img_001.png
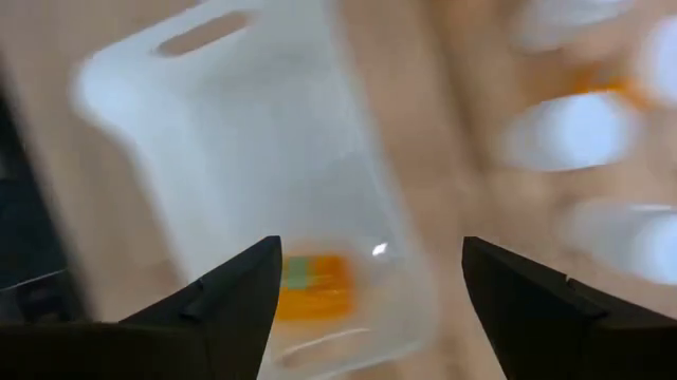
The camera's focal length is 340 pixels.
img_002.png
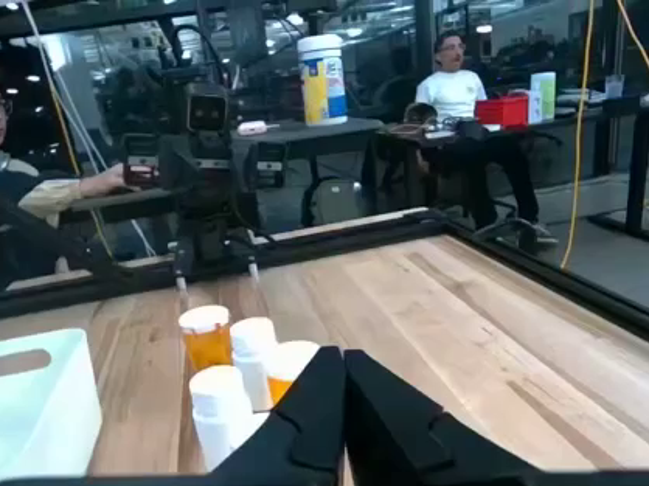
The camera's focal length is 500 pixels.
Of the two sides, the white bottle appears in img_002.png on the left.
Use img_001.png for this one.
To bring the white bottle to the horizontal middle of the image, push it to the left.
